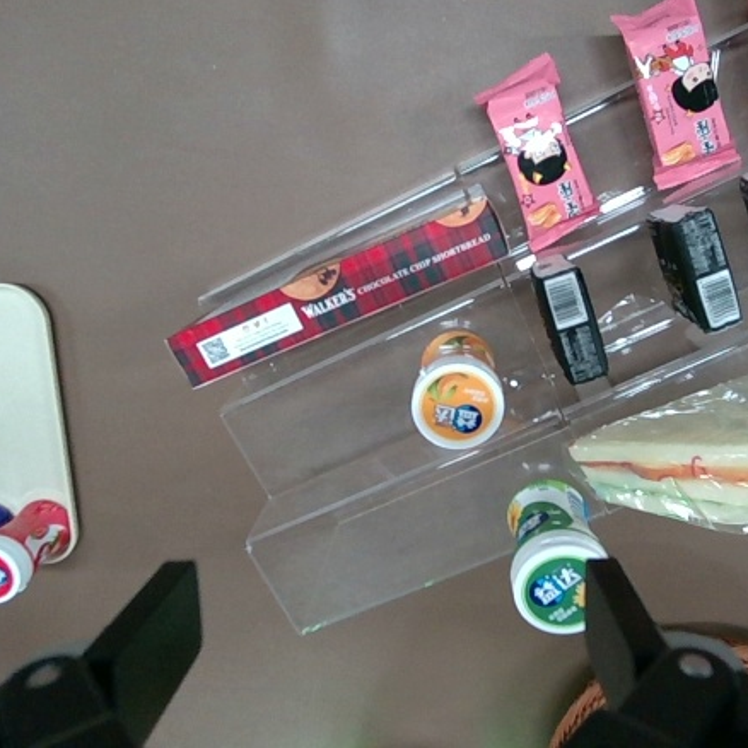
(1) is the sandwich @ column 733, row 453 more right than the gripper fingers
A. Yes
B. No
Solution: A
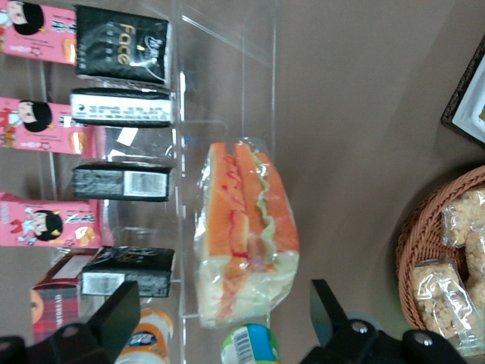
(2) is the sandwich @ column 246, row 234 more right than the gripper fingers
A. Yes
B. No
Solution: A
